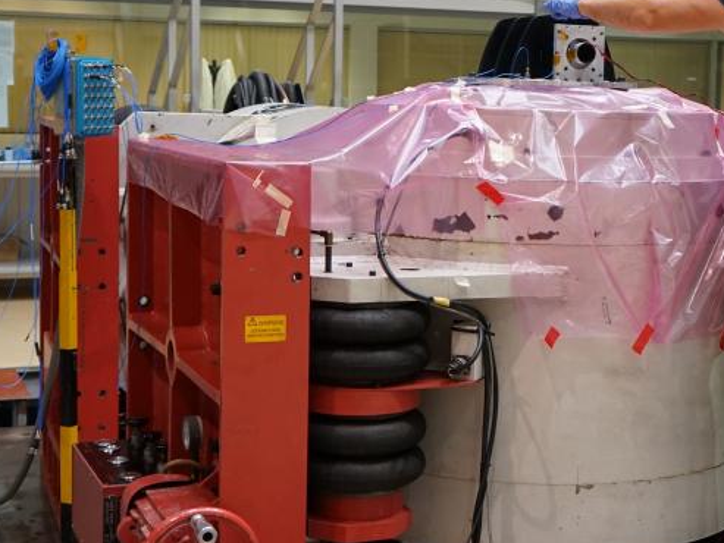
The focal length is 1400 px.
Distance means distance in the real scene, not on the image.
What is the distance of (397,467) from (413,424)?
9cm

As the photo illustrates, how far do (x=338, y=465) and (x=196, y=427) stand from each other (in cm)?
68

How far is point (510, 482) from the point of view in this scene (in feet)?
9.60

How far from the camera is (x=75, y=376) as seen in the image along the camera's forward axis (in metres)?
4.36

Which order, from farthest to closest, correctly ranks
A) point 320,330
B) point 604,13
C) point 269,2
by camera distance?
1. point 269,2
2. point 604,13
3. point 320,330

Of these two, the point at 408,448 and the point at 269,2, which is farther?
the point at 269,2

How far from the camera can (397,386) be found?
2.73 m

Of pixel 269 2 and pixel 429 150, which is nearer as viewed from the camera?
pixel 429 150

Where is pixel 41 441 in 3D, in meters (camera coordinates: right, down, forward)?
(-1.09, 0.58, 5.05)

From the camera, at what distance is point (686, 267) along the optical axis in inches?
116

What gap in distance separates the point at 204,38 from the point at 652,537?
8.02 metres

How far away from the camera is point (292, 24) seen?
10491 millimetres

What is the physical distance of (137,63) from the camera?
1049cm

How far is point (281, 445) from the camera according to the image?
2698 mm

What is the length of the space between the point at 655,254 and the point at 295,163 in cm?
78

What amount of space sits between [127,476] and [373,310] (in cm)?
107

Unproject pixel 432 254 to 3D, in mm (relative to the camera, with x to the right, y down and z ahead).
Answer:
(147, -35, 2900)

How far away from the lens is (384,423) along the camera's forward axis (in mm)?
2757

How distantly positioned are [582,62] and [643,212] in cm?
77

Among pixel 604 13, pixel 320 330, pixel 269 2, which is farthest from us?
pixel 269 2

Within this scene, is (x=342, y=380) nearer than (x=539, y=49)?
Yes

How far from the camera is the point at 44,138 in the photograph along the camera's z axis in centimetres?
495

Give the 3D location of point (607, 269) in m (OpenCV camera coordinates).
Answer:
(0.51, 0.00, 2.87)
